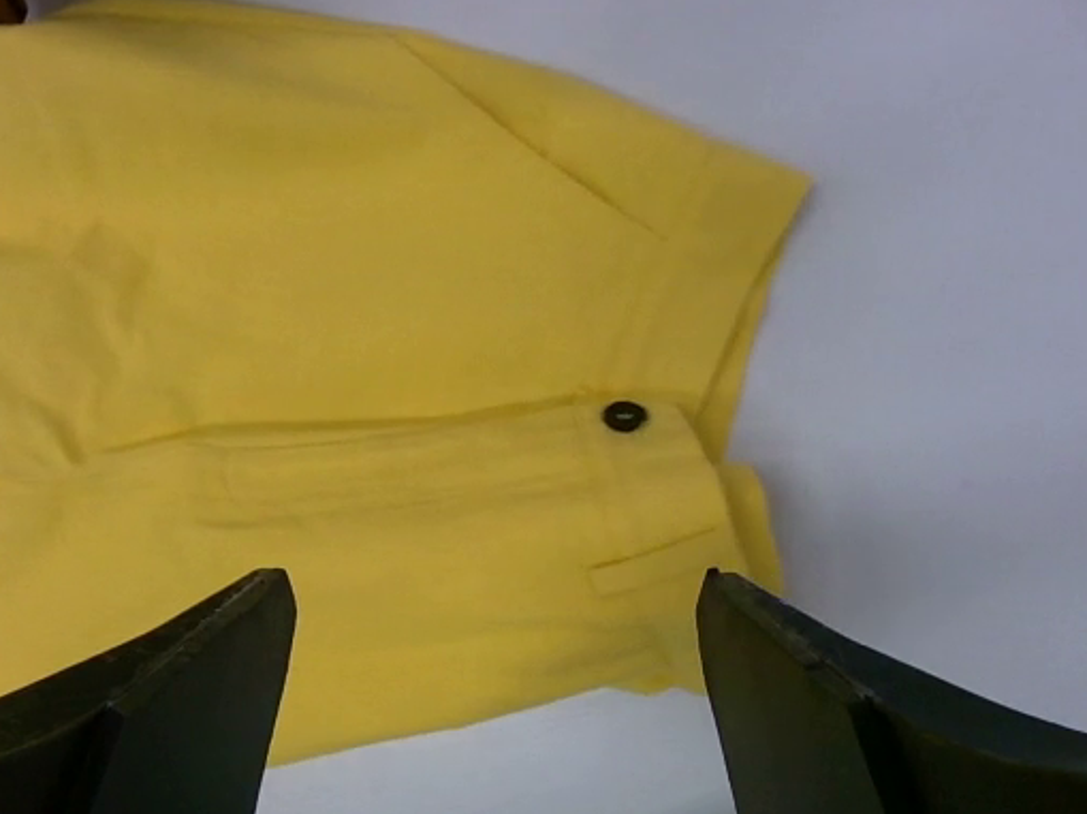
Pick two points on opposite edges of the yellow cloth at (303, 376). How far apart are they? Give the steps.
Physical size ≈ 33.2 cm
Opposite edges: (296, 757), (310, 18)
Size in the image = sqrt((310 - 296)^2 + (757 - 18)^2) = 739 px
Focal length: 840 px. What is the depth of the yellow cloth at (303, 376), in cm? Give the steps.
Distance from the camera = focal length * physical size / size in the image = 840 * 33.2 / 739 = 37.7 cm
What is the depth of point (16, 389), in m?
0.394
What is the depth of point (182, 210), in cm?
37.4
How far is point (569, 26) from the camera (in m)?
0.357
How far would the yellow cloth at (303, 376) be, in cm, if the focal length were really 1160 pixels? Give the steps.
Distance from the camera = focal length * physical size / size in the image = 1160 * 33.2 / 739 = 52.1 cm
